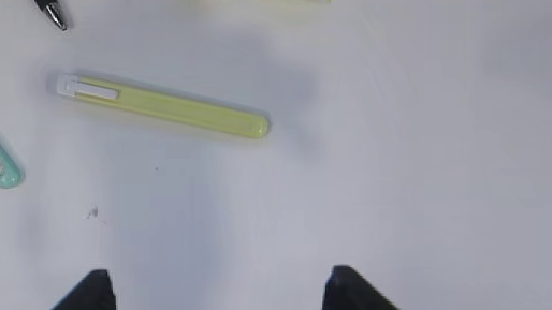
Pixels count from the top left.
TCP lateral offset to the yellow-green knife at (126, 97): left by 5 cm
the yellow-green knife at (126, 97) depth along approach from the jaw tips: 21 cm
